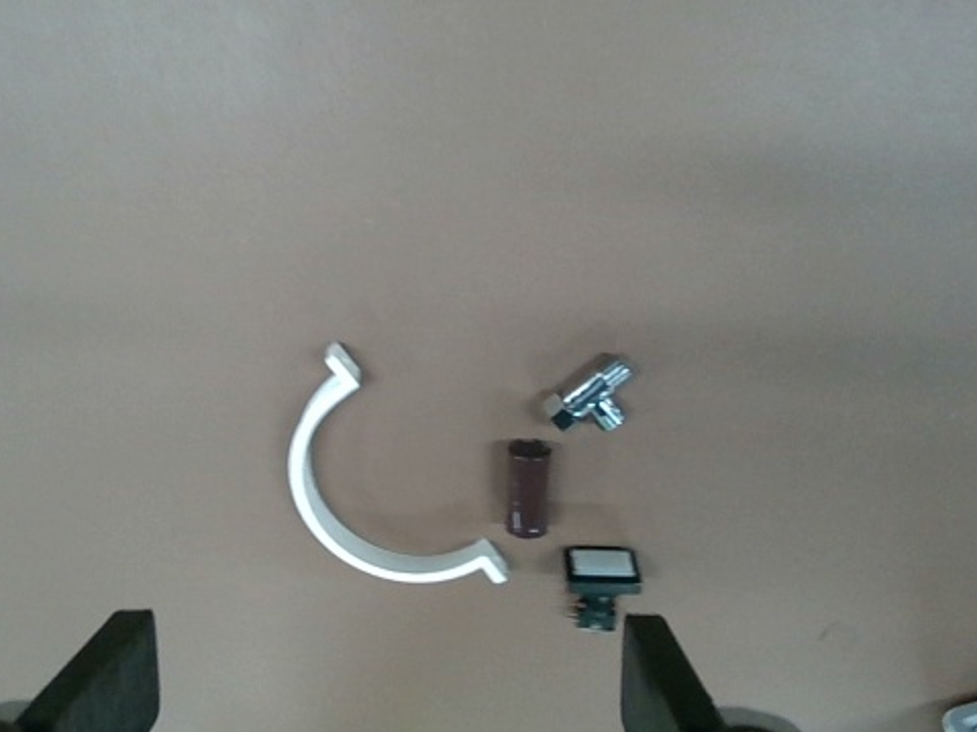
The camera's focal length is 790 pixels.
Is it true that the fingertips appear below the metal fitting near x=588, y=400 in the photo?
Yes.
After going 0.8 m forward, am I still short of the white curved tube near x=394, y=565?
No.
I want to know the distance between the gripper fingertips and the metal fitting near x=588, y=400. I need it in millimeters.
359
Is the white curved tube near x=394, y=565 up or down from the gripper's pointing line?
down
